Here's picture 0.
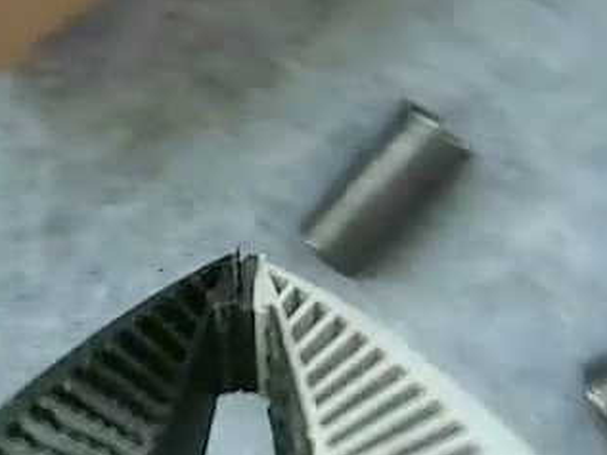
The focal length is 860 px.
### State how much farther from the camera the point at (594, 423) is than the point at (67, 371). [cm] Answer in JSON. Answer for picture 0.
{"answer_cm": 7.6}

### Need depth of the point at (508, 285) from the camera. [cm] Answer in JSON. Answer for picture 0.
{"answer_cm": 17.7}

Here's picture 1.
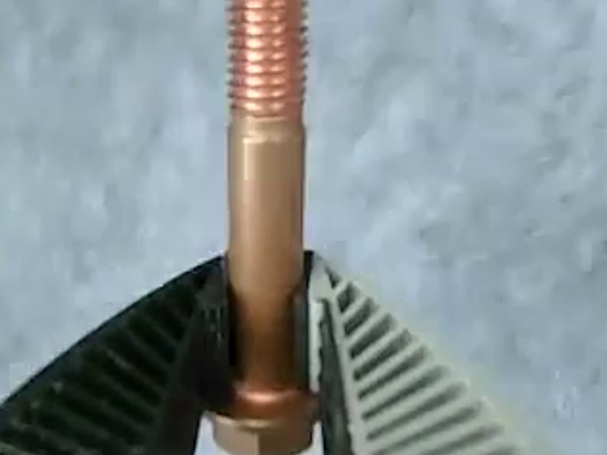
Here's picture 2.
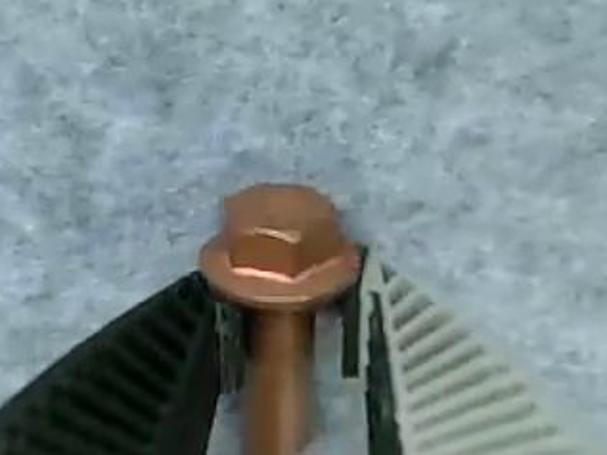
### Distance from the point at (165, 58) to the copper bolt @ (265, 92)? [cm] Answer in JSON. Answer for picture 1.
{"answer_cm": 7.6}

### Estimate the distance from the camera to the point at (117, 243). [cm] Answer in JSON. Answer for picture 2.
{"answer_cm": 15.2}

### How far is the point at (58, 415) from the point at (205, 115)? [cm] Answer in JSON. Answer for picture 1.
{"answer_cm": 10.2}

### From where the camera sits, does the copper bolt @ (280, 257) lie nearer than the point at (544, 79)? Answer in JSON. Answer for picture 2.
{"answer": true}

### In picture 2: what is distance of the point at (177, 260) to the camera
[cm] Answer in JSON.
{"answer_cm": 15.3}

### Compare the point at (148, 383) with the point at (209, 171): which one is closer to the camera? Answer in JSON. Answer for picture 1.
{"answer": "point at (148, 383)"}

